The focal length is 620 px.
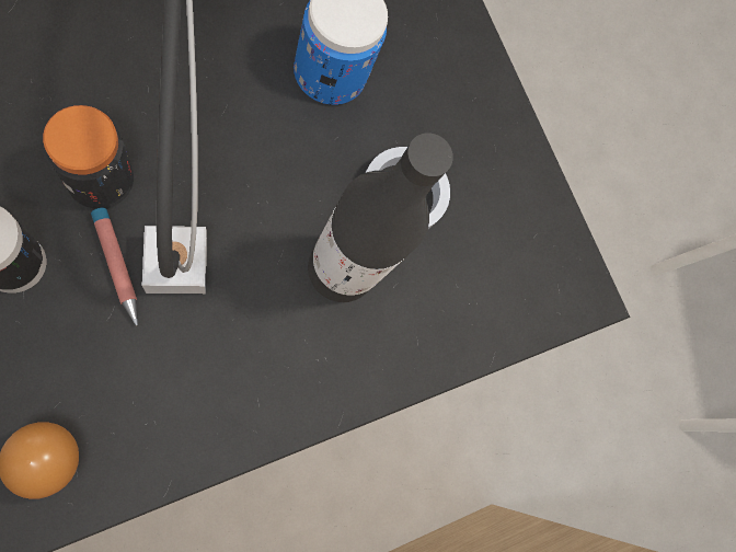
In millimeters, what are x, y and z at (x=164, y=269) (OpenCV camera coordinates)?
(-174, -5, 523)

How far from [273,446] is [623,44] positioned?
1610mm

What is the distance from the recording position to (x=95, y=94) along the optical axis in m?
0.669

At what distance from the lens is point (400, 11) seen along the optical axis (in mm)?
783

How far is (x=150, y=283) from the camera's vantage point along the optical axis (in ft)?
1.954

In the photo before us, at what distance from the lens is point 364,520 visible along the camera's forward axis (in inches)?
51.78

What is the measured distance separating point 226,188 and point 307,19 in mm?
196

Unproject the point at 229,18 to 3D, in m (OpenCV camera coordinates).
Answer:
(-0.164, -0.305, 0.727)

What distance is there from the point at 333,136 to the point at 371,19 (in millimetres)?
140

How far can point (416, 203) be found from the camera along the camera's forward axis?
44.9 centimetres

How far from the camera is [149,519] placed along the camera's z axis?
1.218m

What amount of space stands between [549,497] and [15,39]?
1329 millimetres

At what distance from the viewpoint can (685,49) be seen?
1812mm

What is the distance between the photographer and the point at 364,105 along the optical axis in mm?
741
